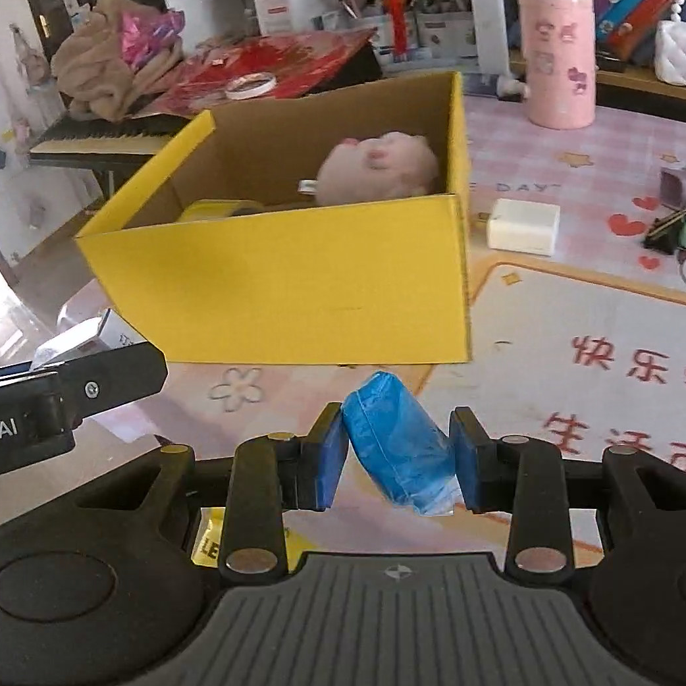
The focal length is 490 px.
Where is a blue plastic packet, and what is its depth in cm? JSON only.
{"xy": [400, 450], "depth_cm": 12.4}
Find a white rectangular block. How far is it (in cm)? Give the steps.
Pixel: (523, 226)
Edge pixels: (486, 222), (557, 231)
Size in pixels = sqrt((557 - 486)^2 + (231 - 222)^2) = 72 px
Actual size ≈ 5.5 cm
Distance from the camera = focal length * actual size / size in pixels = 490 * 5.5 / 72 = 37.4 cm
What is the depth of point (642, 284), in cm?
32.8
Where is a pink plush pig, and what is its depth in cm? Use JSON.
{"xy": [380, 167], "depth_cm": 33.9}
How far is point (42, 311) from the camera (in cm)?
178.7
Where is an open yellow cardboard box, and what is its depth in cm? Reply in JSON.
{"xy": [308, 272], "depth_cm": 26.3}
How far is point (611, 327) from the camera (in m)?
0.304
